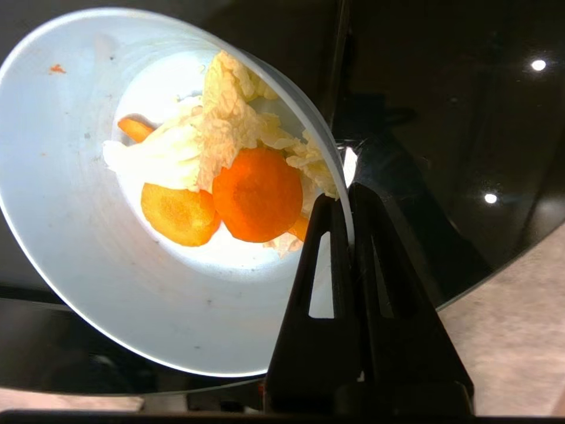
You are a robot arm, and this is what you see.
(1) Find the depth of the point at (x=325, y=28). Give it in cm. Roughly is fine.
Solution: About 22 centimetres.
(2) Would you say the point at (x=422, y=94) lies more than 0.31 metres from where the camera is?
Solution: No
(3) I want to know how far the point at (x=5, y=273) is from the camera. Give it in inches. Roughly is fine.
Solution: 12 inches or so.
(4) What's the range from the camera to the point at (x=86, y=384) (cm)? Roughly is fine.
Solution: The depth is 34 centimetres.
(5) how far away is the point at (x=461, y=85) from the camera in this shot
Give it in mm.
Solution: About 218 millimetres from the camera.
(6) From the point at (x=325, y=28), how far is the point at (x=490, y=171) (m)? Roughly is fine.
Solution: The distance is about 0.14 metres.
